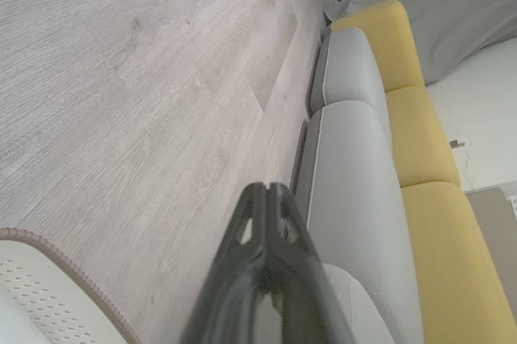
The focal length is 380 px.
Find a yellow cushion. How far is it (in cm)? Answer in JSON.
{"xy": [381, 19], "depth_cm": 282.4}
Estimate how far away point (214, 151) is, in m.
1.037
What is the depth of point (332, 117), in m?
1.763
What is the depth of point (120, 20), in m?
0.814
